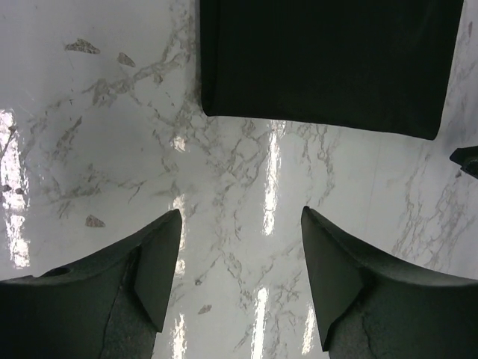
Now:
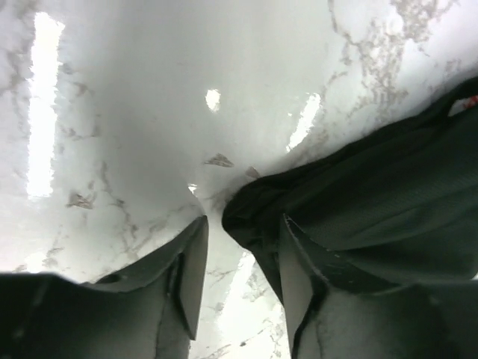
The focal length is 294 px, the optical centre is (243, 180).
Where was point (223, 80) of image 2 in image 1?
out of view
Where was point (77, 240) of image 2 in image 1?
out of view
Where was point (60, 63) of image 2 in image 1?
out of view
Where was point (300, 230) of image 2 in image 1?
on the gripper
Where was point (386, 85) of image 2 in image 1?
out of view
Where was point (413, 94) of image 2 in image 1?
out of view
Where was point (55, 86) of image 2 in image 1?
out of view
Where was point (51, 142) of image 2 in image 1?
out of view
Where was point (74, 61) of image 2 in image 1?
out of view
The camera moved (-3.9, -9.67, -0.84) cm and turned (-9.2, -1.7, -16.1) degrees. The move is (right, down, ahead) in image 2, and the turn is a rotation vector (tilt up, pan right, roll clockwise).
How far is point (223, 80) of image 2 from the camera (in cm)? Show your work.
In image 1: out of view, so can't triangulate
Depth by eye ≈ 12.0 cm
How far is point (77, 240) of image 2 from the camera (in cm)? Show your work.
In image 1: out of view, so can't triangulate
Depth by eye ≈ 13.2 cm
